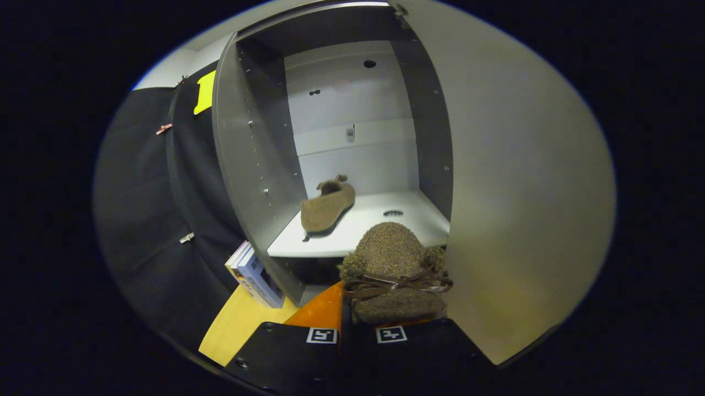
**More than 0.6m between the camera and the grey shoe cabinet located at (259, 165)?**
No

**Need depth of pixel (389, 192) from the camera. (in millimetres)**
509mm

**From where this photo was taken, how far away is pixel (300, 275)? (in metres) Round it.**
0.42m

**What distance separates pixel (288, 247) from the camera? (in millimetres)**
309mm

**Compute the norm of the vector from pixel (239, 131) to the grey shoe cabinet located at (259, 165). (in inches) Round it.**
4in

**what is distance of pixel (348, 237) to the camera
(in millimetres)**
314mm

